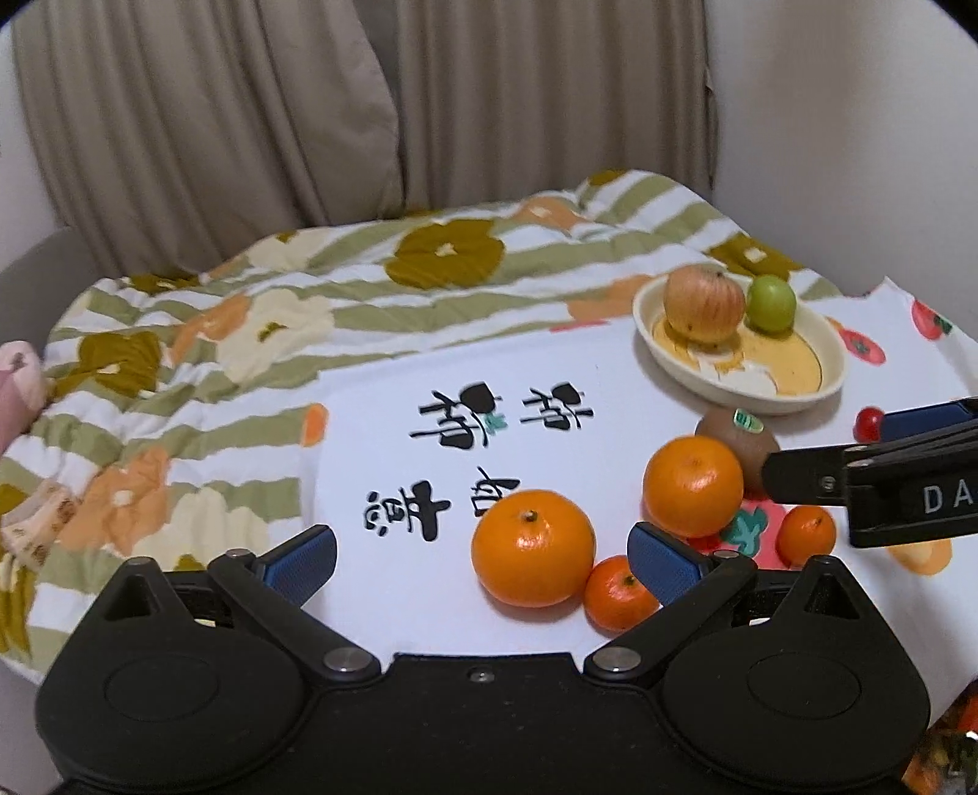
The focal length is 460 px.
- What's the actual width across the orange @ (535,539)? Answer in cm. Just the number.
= 6.0
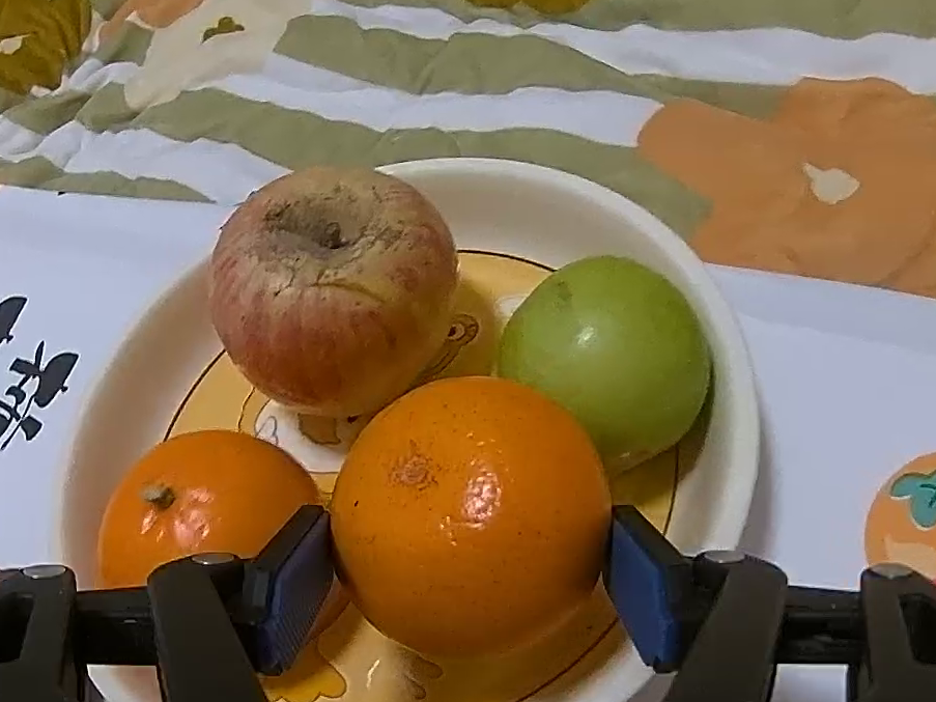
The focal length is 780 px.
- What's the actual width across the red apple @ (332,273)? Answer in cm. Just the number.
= 6.6
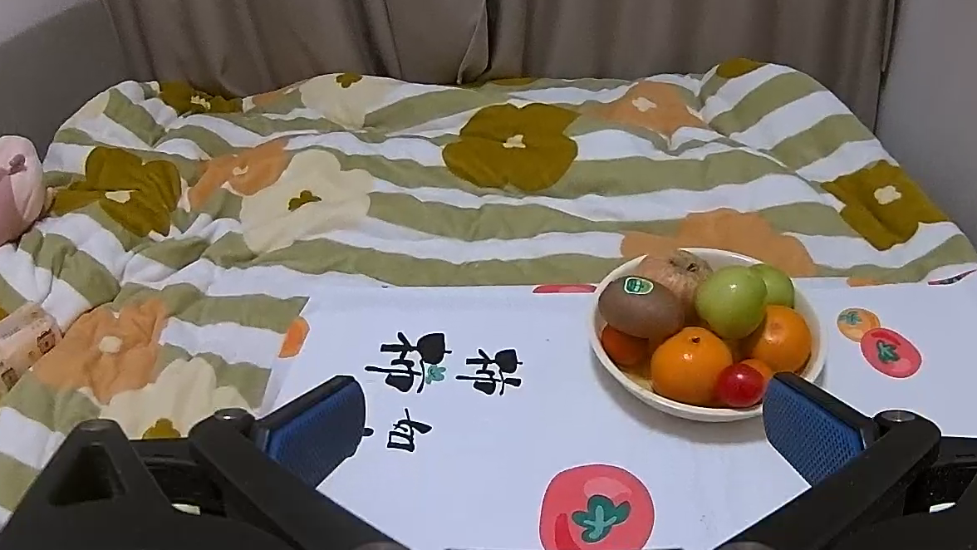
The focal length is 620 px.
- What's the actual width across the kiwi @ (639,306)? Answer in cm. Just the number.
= 4.3
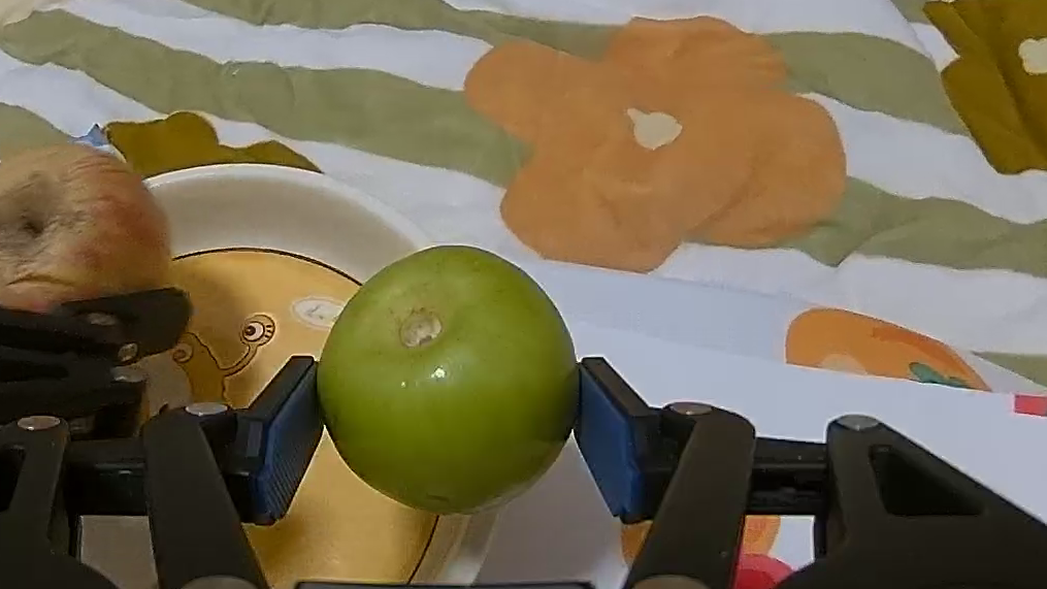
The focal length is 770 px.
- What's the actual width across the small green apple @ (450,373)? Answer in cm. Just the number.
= 4.6
